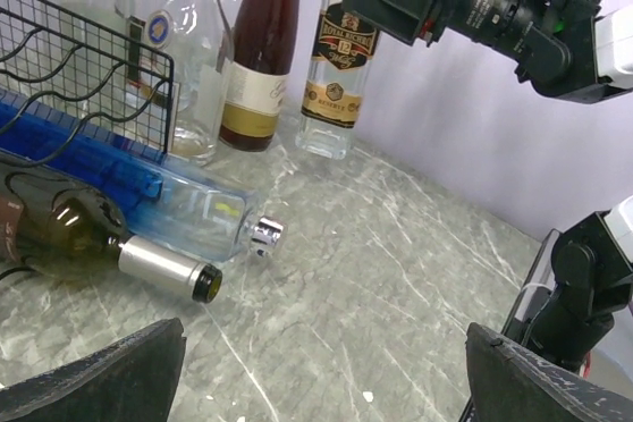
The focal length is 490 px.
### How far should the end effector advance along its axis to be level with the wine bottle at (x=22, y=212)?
about 15.6 cm

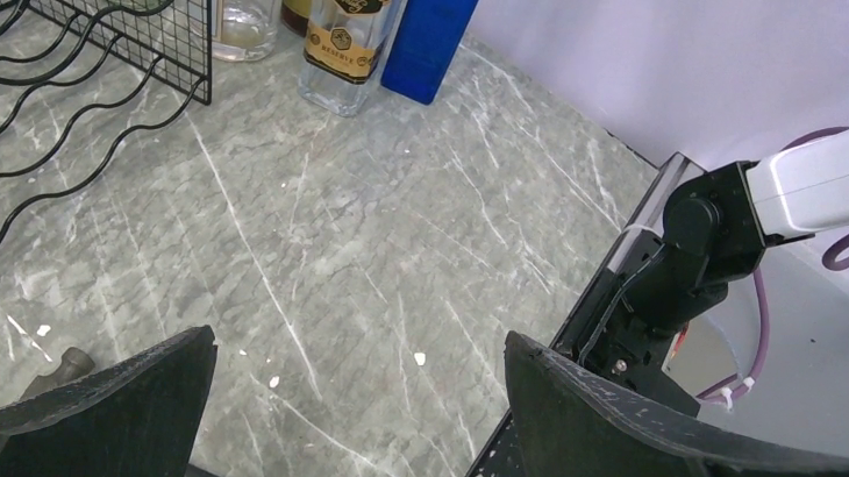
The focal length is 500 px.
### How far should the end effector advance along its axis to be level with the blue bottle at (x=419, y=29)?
about 40.7 cm

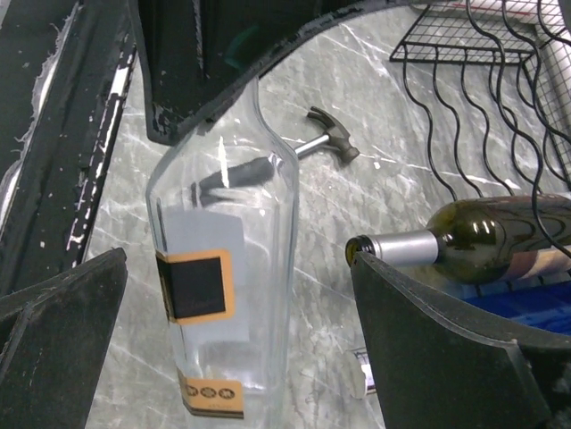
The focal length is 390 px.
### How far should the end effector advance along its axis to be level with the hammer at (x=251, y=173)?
about 4.0 cm

